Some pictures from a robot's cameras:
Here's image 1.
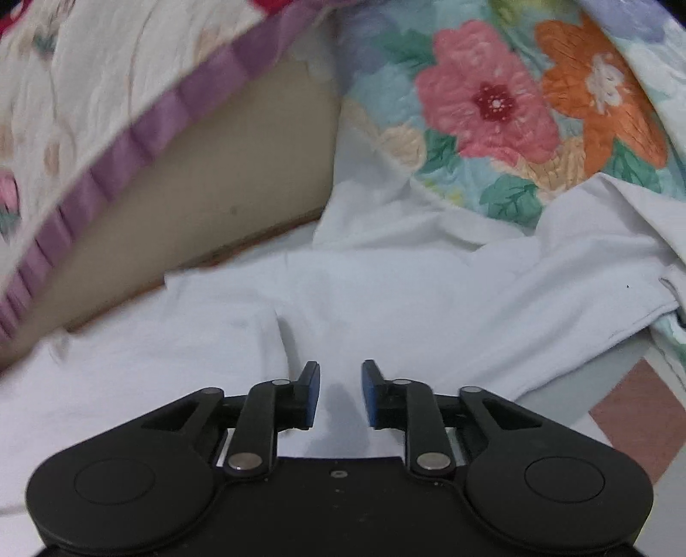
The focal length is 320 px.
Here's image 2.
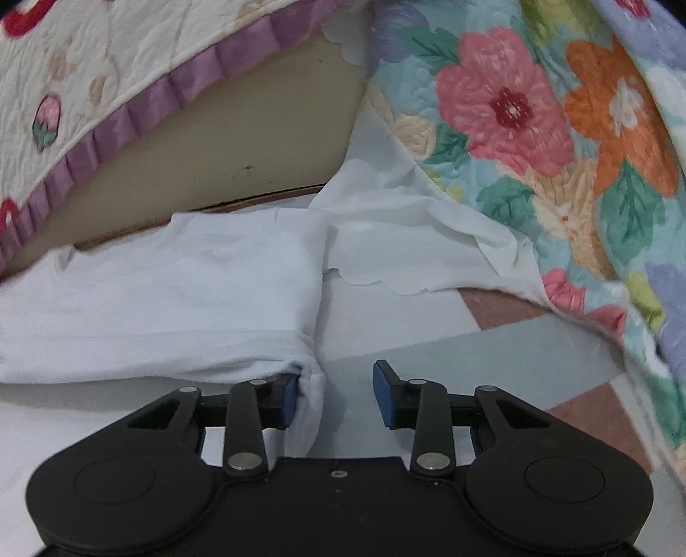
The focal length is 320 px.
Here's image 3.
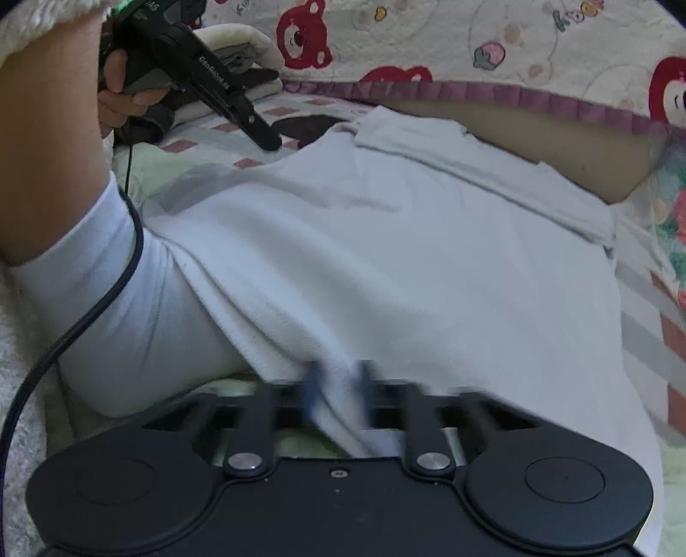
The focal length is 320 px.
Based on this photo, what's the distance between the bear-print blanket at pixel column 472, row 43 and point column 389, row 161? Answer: 0.391m
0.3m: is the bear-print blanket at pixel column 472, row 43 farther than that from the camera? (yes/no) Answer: yes
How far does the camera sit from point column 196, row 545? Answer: 0.034m
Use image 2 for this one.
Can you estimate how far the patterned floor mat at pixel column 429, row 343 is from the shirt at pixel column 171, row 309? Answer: 0.170m
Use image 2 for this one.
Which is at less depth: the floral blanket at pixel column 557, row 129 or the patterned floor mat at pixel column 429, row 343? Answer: the patterned floor mat
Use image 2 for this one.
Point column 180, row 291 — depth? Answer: 0.218m
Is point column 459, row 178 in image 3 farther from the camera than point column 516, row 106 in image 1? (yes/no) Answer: yes
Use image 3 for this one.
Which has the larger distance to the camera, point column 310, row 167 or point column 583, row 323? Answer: point column 310, row 167
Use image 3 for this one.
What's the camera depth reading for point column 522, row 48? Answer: 0.413m
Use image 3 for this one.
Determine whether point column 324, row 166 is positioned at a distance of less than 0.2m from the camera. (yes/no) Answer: no
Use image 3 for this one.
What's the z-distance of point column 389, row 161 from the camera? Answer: 0.440m
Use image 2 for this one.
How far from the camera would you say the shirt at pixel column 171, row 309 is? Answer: 0.204m
